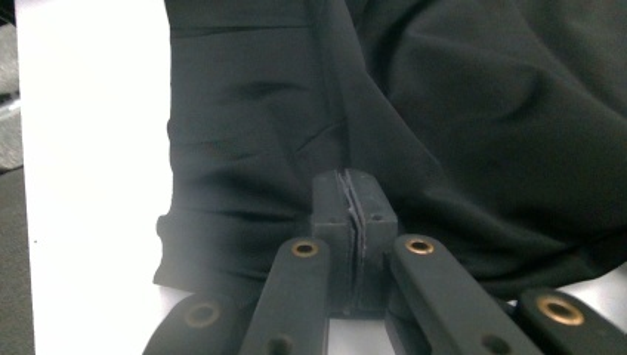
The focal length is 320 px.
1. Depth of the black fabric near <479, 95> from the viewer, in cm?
11.0
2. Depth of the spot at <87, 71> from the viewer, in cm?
16.4
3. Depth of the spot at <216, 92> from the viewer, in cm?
12.9
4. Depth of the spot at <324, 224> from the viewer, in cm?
7.4
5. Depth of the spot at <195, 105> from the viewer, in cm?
12.7
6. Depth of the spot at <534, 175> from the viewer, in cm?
9.6
